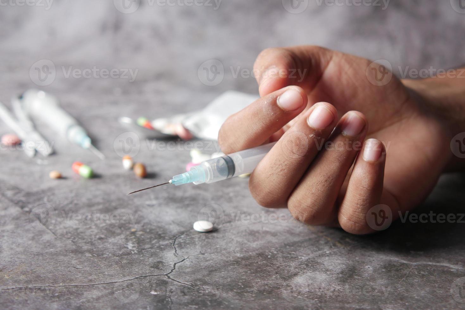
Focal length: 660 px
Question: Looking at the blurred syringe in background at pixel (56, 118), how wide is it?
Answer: 1.5 centimetres.

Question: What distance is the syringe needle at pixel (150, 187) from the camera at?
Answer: 26.8 centimetres.

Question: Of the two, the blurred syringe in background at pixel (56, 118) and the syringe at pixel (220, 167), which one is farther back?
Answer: The blurred syringe in background.

